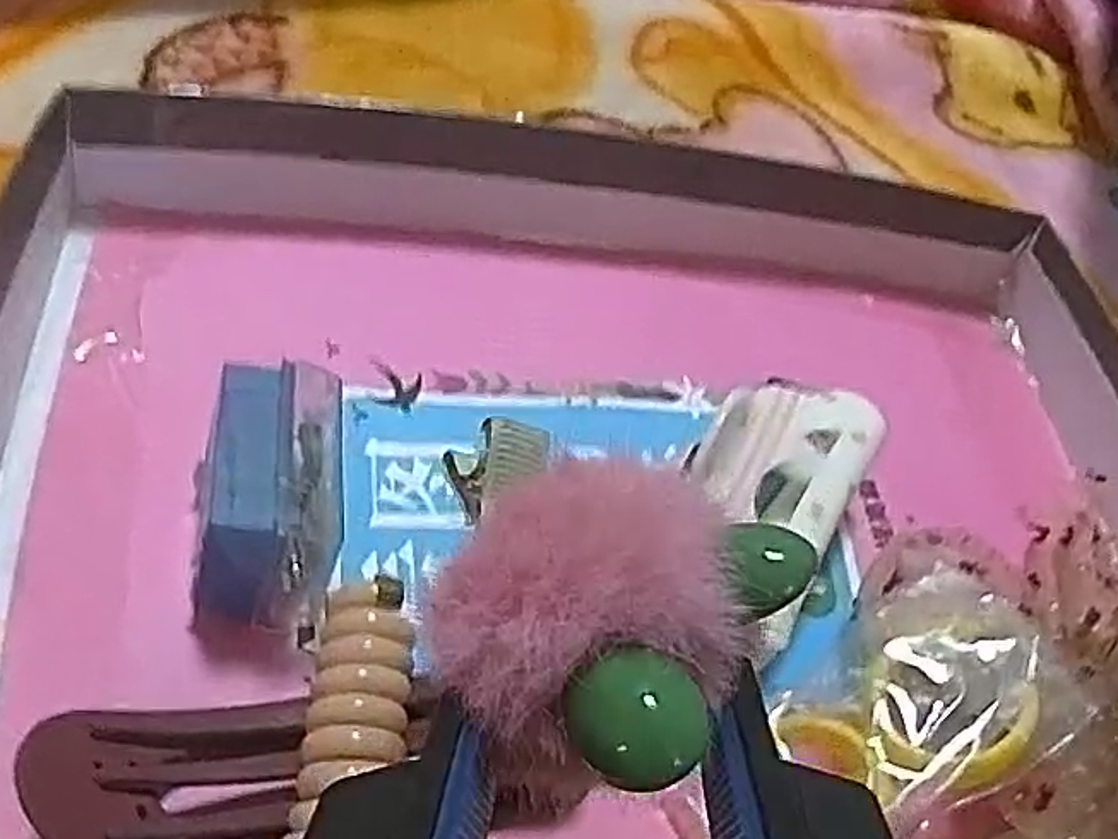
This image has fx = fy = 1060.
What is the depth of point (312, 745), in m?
0.166
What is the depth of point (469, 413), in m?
0.251
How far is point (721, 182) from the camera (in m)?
0.298
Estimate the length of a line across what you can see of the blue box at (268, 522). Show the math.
Actual size ≈ 5.3 cm
Edges: (261, 630), (279, 361)
Size in the image = √((279 − 261)² + (630 − 361)²) = 270 px
